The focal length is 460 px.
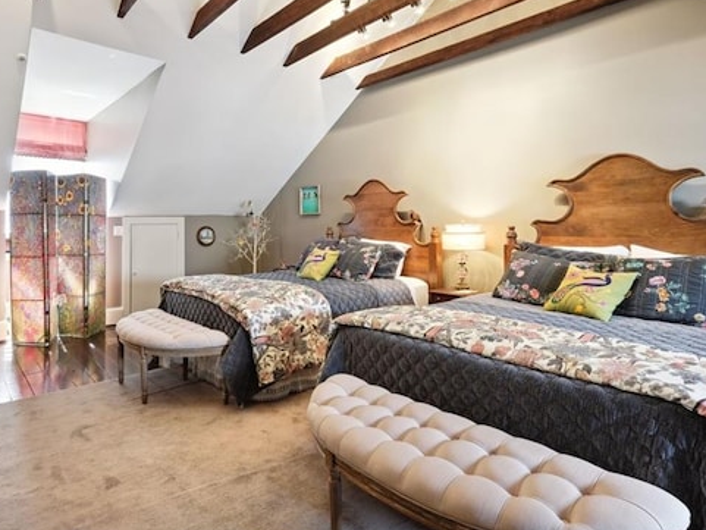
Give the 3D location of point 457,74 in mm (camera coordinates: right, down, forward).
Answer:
(973, -1813, 4423)

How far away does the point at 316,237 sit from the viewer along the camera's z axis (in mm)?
5960

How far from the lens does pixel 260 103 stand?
186 inches

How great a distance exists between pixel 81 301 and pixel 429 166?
4.02 meters

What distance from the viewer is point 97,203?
4.94m

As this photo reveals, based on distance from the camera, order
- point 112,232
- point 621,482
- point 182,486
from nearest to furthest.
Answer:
point 621,482 → point 182,486 → point 112,232

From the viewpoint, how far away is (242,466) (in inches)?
93.3

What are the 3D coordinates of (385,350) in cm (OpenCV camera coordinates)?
(15, 43, 236)

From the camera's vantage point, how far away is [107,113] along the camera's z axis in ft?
15.8

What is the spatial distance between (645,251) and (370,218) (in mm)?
2622

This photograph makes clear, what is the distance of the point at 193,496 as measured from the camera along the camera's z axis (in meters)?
2.09

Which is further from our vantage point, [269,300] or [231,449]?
[269,300]

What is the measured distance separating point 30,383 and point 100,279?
5.95 ft

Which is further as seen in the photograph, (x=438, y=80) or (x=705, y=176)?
(x=438, y=80)

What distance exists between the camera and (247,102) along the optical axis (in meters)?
4.61

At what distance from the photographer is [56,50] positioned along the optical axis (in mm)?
3395

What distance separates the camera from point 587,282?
110 inches

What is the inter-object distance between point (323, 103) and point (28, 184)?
10.8 ft

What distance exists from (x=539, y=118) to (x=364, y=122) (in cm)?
197

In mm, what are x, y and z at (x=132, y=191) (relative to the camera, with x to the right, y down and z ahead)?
(-2575, -856, 5113)

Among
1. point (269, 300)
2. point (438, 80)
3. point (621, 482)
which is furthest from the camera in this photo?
point (438, 80)

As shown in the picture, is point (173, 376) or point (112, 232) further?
point (112, 232)

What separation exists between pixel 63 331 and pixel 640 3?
19.5 feet
